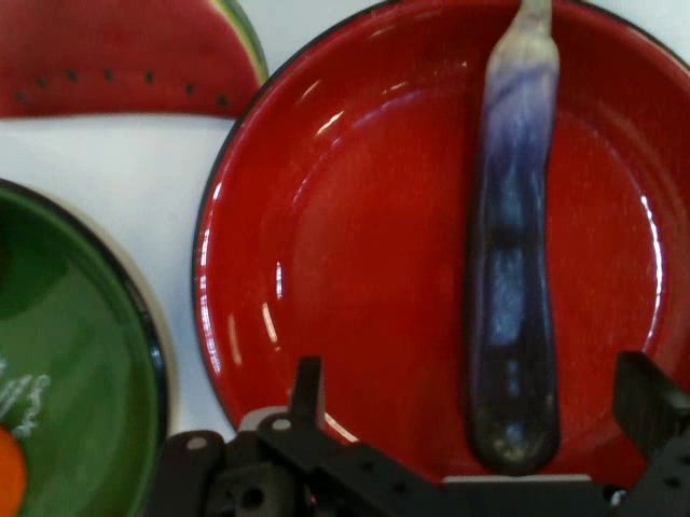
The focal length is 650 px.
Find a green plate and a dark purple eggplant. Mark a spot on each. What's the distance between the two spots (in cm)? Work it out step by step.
Green plate: pixel (92, 357), depth ≈ 32.9 cm
Dark purple eggplant: pixel (509, 292), depth ≈ 28.2 cm
Gap in the image plane ≈ 20.1 cm
Depth gap = 32.9 - 28.2 = 4.7 cm
Distance = √(gap in the image plane² + depth gap²) = √(20.1² + 4.7²) = 20.6 cm
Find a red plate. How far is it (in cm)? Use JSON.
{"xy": [356, 238], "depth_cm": 31.6}
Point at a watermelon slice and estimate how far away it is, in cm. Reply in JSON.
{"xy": [120, 55], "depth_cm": 31.6}
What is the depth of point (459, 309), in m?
0.312
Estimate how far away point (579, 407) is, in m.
0.305
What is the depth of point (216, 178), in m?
0.292
